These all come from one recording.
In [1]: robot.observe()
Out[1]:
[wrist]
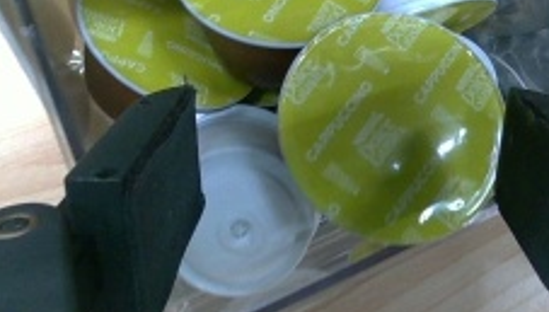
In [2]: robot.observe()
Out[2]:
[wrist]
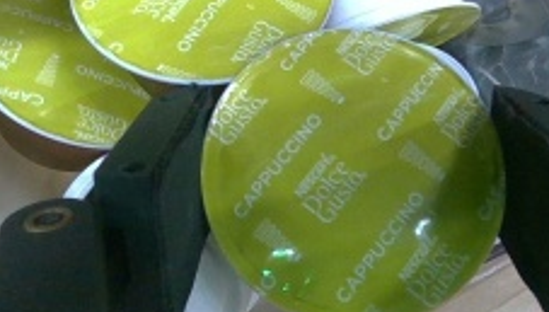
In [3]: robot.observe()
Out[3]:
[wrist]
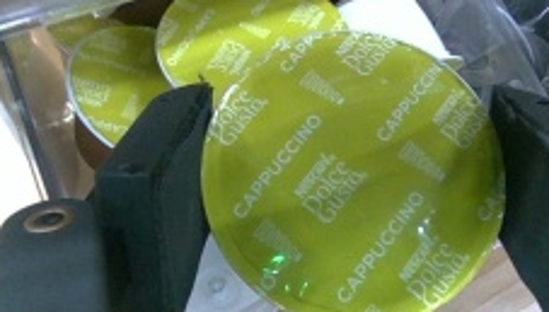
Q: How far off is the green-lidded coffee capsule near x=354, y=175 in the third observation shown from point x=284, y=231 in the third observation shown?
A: roughly 14 millimeters
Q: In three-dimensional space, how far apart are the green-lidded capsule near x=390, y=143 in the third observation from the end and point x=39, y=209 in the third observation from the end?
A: roughly 69 millimeters
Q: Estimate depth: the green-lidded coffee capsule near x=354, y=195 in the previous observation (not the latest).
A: roughly 80 millimeters
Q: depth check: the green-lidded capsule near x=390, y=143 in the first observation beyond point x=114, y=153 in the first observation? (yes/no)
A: yes
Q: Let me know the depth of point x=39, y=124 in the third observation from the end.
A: roughly 246 millimeters
